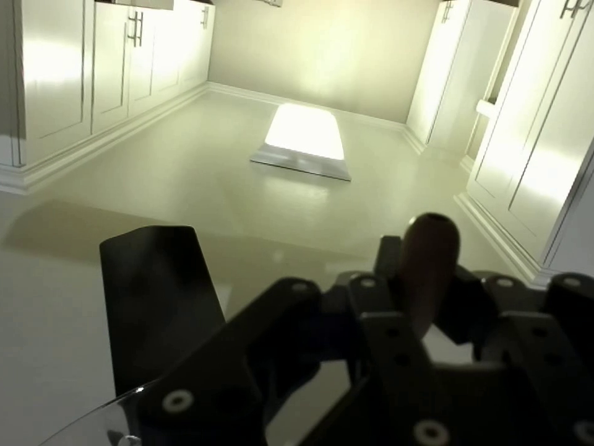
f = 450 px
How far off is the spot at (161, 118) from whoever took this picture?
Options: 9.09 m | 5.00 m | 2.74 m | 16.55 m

2.74 m

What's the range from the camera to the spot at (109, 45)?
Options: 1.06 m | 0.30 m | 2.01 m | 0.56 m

2.01 m

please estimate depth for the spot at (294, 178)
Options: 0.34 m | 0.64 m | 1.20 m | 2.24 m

2.24 m

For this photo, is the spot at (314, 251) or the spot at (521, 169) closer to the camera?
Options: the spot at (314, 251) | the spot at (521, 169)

the spot at (314, 251)

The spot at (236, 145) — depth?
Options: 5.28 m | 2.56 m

2.56 m

